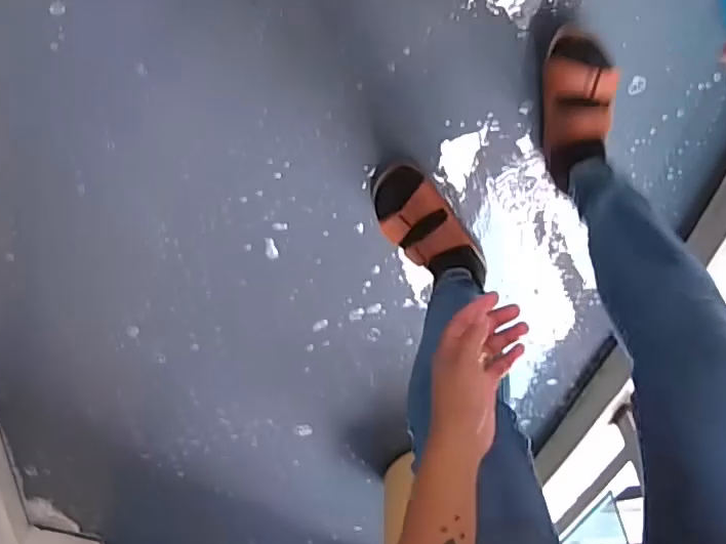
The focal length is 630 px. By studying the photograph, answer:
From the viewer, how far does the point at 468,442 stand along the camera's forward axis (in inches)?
18.58

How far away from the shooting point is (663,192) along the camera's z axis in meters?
0.896

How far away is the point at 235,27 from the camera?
733 millimetres

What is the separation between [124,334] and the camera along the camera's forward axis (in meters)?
1.052

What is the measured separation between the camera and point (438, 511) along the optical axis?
0.440 meters

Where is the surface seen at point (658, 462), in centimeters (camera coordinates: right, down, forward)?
(23.8, 15.7, 45.8)

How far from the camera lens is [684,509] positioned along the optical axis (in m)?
0.419

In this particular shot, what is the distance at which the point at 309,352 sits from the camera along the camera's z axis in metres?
1.089

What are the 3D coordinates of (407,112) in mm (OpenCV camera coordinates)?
(57, -212, 820)

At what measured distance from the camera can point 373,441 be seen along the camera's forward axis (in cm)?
127.3

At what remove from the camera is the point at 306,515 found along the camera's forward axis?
143.2 centimetres

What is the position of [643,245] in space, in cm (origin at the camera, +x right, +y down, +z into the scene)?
(26.4, -2.5, 55.5)
